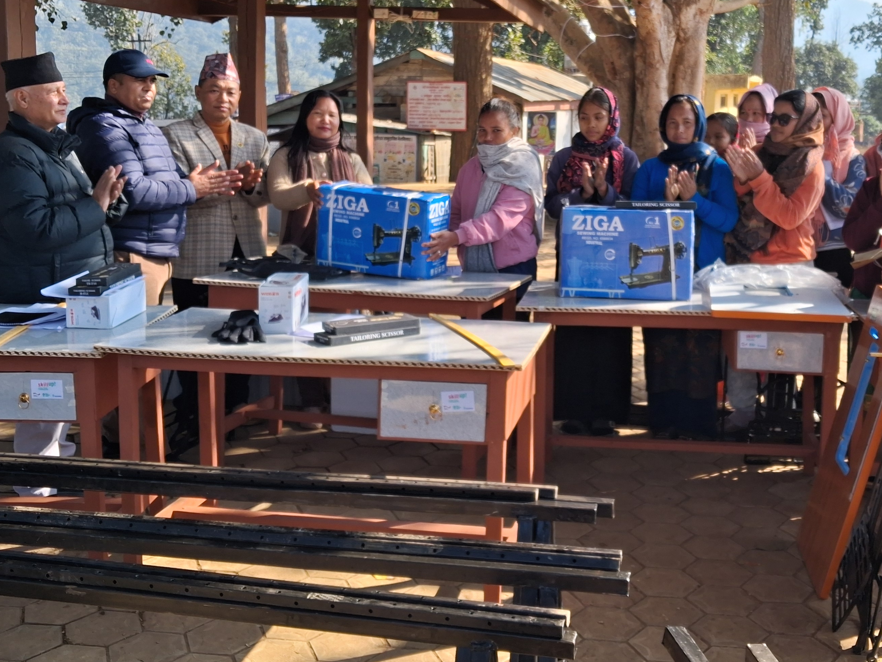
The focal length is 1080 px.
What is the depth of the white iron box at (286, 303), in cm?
339.5
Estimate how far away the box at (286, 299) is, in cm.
339.5
